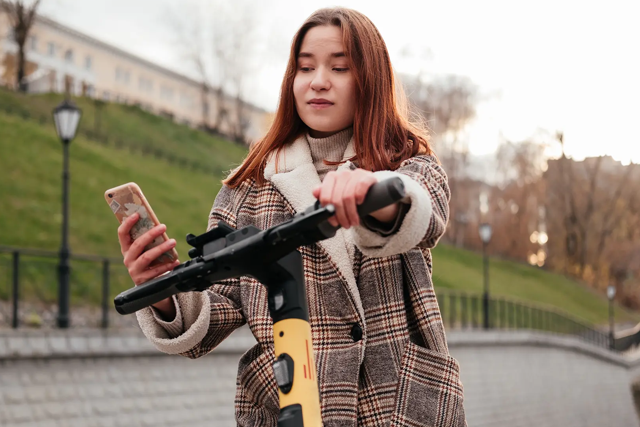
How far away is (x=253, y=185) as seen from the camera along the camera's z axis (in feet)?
7.39

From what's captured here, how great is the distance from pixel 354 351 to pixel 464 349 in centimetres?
1721

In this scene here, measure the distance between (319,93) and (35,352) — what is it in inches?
314

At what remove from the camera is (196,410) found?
36.2ft

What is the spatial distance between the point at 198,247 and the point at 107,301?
398 inches

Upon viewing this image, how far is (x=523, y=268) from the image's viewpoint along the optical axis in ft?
152

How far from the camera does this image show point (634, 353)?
35311mm

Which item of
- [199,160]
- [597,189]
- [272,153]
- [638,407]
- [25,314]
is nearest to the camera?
[272,153]

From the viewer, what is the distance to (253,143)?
8.01 ft

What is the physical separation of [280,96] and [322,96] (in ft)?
0.62

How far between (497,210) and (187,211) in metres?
24.6

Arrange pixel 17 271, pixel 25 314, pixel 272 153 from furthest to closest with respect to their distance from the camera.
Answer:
pixel 25 314
pixel 17 271
pixel 272 153

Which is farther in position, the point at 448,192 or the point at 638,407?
the point at 638,407

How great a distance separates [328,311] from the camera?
6.36 ft

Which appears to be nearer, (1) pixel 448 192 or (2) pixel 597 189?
(1) pixel 448 192

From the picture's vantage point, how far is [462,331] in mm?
18654

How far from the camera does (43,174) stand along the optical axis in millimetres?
20534

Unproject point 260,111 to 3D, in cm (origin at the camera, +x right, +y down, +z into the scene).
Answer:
(-594, -1010, 7899)

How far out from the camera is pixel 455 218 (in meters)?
45.0

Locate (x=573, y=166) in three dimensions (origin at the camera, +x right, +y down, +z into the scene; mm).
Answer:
(15401, -2823, 48850)

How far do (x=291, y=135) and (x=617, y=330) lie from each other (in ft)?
149

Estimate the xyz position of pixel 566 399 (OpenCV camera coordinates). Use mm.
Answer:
(7363, 5560, 23818)

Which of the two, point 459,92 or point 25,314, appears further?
point 459,92
